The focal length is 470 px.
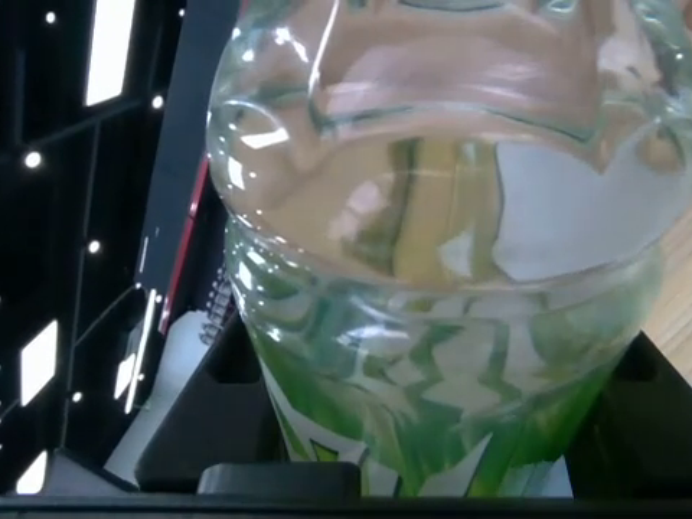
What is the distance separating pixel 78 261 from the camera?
3.599 metres

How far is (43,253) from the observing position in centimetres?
328.2

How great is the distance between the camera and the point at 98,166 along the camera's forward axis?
135.16 inches

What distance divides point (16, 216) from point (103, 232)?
0.767 m

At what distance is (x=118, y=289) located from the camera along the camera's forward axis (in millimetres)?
4178

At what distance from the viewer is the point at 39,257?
10.674 ft

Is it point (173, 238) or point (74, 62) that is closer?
point (173, 238)

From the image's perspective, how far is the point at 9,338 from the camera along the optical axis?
10.765 ft

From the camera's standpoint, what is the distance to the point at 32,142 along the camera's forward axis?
2866 mm

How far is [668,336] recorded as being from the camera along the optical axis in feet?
0.728

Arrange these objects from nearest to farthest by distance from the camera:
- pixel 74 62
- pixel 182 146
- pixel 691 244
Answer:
pixel 691 244
pixel 182 146
pixel 74 62

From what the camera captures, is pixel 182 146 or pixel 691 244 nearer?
pixel 691 244

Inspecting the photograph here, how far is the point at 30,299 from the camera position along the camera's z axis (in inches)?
131.06

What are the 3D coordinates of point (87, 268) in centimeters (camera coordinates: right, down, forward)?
(-194.4, 7.2, 372.5)

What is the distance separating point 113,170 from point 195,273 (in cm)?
177.5

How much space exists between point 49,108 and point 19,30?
45.5cm

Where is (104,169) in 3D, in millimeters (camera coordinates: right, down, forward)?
(-1701, -638, 3482)

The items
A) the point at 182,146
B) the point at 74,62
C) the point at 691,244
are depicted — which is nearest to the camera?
the point at 691,244

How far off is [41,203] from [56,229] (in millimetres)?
247

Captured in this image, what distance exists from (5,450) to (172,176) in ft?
9.442

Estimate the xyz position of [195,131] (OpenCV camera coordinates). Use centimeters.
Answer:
(-62.8, -53.6, 203.7)

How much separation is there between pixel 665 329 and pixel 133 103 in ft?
12.564
